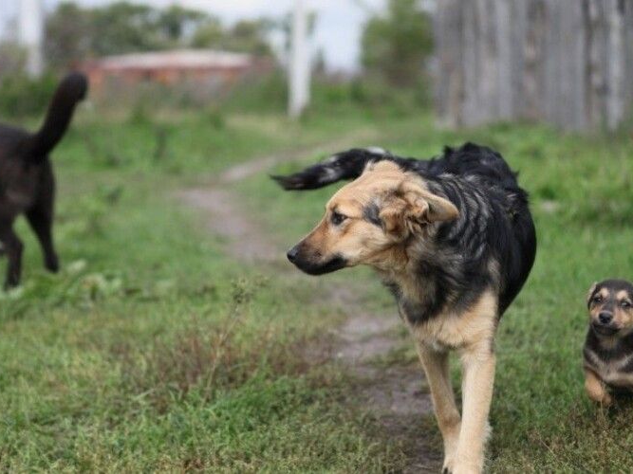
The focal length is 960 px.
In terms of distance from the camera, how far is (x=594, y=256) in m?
7.10

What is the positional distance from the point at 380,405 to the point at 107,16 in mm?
53615

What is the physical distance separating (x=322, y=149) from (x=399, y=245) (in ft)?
46.2

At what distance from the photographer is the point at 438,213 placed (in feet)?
12.5

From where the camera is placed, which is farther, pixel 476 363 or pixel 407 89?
pixel 407 89

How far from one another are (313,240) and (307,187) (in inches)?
40.0

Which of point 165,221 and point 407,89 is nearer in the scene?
point 165,221

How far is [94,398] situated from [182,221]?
20.0 feet

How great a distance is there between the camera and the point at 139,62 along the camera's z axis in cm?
4451

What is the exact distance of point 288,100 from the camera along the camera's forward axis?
27.8 metres

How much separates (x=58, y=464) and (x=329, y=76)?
30.3m

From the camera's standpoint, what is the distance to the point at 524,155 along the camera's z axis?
1117 cm

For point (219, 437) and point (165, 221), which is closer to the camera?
point (219, 437)

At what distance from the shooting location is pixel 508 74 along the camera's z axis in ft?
51.0

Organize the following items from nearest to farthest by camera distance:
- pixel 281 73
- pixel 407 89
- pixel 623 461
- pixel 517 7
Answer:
pixel 623 461
pixel 517 7
pixel 281 73
pixel 407 89

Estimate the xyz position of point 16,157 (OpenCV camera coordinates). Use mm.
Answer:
(-2396, -633, 7663)

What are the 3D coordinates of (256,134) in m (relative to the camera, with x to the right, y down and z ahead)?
(-1.32, -2.27, 21.11)

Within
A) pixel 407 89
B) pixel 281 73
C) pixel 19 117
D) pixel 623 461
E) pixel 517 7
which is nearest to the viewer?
pixel 623 461

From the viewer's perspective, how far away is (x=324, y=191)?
38.4 ft

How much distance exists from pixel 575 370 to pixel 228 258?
14.1 ft

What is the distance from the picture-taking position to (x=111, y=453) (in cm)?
429

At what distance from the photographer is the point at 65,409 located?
486 cm

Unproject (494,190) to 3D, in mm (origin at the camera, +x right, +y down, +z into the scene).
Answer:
(865, -228, 4622)
